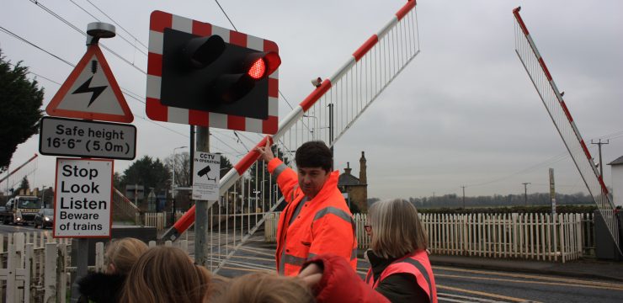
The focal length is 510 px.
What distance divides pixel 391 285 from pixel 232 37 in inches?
92.1

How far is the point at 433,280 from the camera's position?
221 cm

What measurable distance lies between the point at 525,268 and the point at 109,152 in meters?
12.0

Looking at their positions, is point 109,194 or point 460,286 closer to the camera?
point 109,194

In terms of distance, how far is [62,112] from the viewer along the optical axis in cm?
336

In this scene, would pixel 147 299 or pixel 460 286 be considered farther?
pixel 460 286

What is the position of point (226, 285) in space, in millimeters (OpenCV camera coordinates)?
(-207, 325, 1237)

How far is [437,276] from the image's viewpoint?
39.1 feet

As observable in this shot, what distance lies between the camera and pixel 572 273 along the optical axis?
12.2 m

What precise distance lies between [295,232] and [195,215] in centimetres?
89

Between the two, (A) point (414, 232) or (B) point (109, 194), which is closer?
(A) point (414, 232)

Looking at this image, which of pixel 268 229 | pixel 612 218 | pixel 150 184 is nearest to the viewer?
pixel 612 218

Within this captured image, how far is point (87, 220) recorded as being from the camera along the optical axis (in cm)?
333

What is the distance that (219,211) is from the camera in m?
4.02

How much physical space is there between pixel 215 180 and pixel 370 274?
54.1 inches

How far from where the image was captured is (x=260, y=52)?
3691 millimetres

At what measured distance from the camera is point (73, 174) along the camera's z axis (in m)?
3.30

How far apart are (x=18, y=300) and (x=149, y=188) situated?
74.3m

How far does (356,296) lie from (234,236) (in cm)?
303

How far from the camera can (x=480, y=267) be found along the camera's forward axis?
13922 millimetres

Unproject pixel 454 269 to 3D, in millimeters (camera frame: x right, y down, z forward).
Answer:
(3778, 3132, 13516)

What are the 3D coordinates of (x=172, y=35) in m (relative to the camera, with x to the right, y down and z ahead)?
(-0.95, -0.79, 3.47)

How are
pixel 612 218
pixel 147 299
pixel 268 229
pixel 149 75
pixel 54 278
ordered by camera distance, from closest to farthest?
pixel 147 299, pixel 149 75, pixel 54 278, pixel 612 218, pixel 268 229
